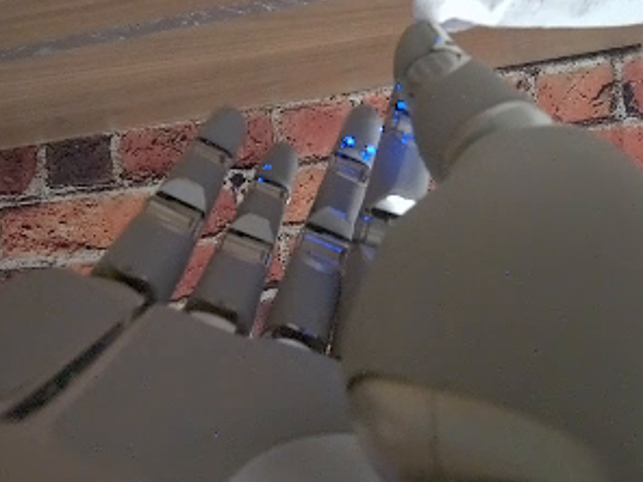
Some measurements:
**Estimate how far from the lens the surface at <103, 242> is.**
I'd say 595 mm.

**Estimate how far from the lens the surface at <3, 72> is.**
I'd say 355 mm.

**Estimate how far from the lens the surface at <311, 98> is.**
I'd say 553 mm.

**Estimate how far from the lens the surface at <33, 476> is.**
I'd say 51 mm.

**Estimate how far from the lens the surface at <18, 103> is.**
I'd say 425 mm.

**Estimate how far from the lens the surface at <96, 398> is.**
I'd say 60 mm.

